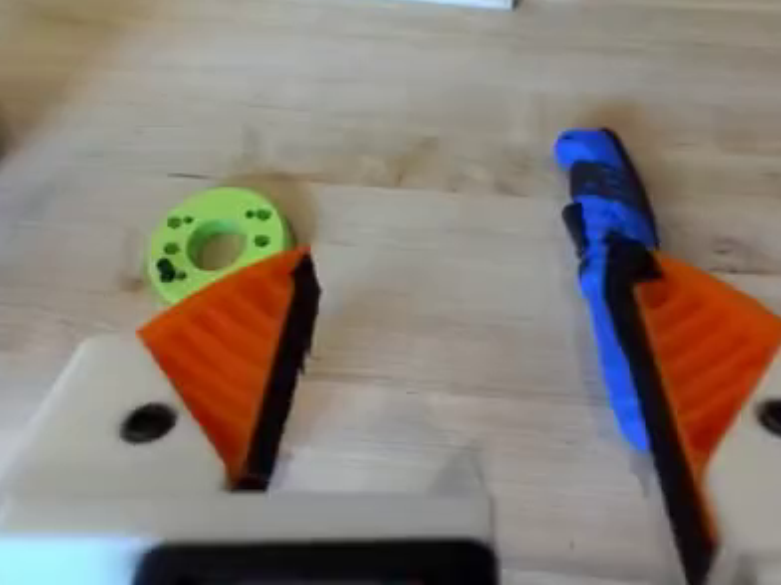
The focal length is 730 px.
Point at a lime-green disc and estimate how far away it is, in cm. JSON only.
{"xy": [232, 213], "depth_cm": 47.4}
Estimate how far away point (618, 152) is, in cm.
46.8
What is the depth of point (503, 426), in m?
0.419
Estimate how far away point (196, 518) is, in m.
0.104
